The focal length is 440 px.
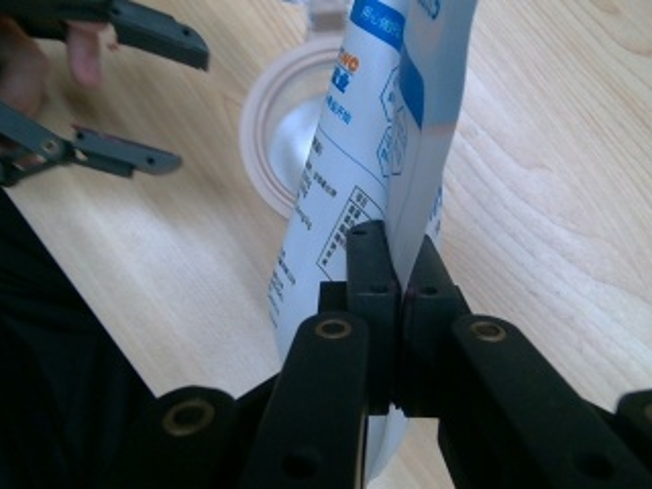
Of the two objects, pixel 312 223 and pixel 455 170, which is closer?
pixel 312 223

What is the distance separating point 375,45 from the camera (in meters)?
0.100

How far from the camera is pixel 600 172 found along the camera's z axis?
257 millimetres

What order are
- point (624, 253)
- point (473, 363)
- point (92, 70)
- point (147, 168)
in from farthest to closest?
1. point (624, 253)
2. point (92, 70)
3. point (147, 168)
4. point (473, 363)

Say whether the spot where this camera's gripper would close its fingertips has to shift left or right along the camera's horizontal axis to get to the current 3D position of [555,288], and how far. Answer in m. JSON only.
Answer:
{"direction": "right", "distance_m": 0.121}

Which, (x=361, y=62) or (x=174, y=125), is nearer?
(x=361, y=62)

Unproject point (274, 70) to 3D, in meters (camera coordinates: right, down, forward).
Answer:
(-0.020, -0.068, 0.174)

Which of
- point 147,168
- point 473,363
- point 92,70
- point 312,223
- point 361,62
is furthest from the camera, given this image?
point 92,70

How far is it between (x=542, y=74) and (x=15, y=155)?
0.903ft

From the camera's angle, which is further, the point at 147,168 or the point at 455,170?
the point at 455,170

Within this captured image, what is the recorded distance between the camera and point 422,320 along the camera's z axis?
78 millimetres

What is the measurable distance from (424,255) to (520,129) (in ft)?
0.675

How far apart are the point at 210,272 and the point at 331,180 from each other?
15.7 cm

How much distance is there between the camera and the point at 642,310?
25.1cm

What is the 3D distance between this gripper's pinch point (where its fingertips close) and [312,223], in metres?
0.037

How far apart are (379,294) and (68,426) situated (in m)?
0.293

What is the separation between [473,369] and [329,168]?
79 mm

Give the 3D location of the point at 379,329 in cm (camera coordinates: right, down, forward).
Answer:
(1.0, 1.5, 8.0)

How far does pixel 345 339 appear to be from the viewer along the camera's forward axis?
0.070m

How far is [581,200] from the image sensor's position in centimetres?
25.6

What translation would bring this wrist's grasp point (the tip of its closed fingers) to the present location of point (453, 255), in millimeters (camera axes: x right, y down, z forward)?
(61, 0, 147)

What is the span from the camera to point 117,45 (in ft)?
0.905

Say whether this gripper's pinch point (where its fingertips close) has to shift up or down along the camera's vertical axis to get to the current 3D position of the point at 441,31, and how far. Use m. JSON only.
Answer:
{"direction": "up", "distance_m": 0.040}

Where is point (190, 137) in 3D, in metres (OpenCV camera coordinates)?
(-0.081, -0.064, 0.271)

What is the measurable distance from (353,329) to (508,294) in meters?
0.211

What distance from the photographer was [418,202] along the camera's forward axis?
84mm

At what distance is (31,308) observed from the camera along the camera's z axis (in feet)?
1.035
